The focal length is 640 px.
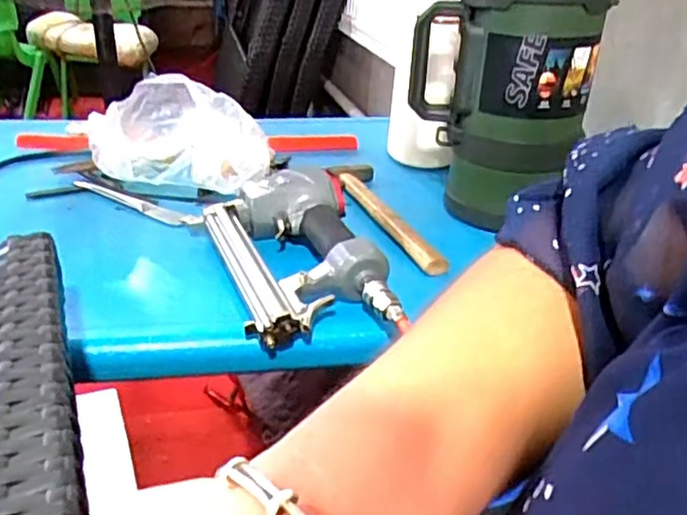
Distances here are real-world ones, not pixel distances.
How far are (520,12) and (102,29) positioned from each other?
0.89 m

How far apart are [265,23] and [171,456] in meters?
1.33

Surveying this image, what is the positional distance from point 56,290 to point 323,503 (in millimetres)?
311

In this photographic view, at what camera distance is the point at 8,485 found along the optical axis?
0.29 m

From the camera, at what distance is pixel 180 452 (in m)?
1.08

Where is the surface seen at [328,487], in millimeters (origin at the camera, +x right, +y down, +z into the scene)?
(-4, 66, 183)

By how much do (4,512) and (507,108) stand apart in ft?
1.96

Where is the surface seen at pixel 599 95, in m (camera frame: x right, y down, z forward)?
(0.321, -0.203, 0.821)

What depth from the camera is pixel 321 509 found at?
0.580ft

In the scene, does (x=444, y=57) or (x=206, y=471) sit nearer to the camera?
(x=444, y=57)

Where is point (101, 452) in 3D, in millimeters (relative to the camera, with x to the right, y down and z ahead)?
(-393, 316, 1014)

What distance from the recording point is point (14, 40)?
245.6cm

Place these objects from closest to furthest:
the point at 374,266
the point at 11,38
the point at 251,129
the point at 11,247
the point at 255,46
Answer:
the point at 11,247 → the point at 374,266 → the point at 251,129 → the point at 255,46 → the point at 11,38

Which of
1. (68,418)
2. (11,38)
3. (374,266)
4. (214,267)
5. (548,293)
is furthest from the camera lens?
(11,38)

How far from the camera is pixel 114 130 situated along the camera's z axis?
711mm

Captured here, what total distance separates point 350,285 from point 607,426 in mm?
409

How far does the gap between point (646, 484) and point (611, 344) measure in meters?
0.10

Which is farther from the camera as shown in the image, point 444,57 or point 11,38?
point 11,38

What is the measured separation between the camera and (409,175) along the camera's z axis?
0.92 meters

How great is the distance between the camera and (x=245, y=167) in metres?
0.80

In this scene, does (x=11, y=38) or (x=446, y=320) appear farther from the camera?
(x=11, y=38)

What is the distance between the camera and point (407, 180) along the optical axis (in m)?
0.91

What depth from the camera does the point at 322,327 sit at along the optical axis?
570mm
